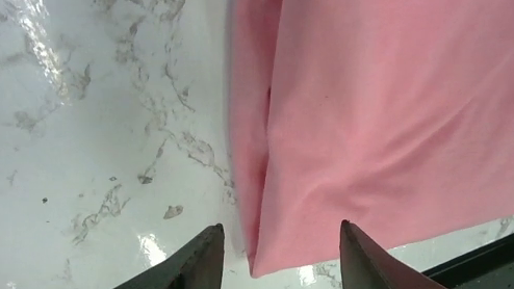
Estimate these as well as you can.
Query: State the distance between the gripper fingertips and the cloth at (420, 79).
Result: approx. 104 millimetres
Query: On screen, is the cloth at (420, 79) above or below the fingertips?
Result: above
